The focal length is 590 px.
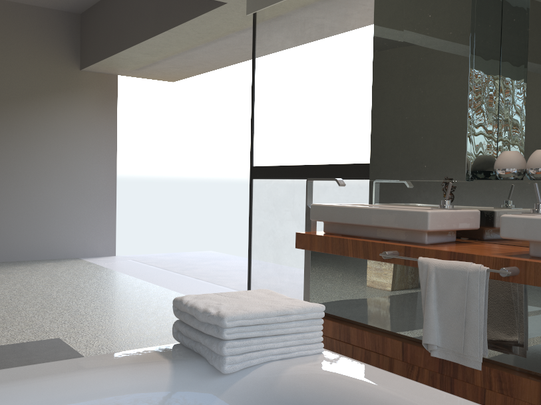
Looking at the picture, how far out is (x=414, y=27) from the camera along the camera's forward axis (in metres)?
2.99

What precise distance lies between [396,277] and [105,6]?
5.22 meters

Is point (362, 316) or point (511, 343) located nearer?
point (511, 343)

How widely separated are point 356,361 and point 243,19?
12.8 ft

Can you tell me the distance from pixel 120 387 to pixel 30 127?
618cm

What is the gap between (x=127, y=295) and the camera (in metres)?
4.89

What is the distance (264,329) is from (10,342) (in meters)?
2.49

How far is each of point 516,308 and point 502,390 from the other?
0.96 ft

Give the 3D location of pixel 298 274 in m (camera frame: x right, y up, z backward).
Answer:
(0.48, -1.26, -10.25)

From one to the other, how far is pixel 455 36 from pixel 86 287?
3807mm

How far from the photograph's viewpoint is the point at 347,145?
19.5 feet

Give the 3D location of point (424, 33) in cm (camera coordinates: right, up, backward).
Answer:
(75, 83, -294)

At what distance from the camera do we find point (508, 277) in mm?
2087

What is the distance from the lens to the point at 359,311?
108 inches

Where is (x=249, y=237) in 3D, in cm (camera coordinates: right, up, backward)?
(-16, -25, -433)

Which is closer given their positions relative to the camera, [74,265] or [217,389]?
[217,389]

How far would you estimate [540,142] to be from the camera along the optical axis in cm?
271

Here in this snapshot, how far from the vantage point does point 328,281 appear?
2904 mm

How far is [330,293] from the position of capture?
9.49 feet

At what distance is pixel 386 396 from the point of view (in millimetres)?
1270

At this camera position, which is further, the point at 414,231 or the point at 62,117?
the point at 62,117

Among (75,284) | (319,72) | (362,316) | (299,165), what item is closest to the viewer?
(362,316)

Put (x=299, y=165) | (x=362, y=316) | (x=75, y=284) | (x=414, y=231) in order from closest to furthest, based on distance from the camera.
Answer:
(x=414, y=231) < (x=362, y=316) < (x=299, y=165) < (x=75, y=284)
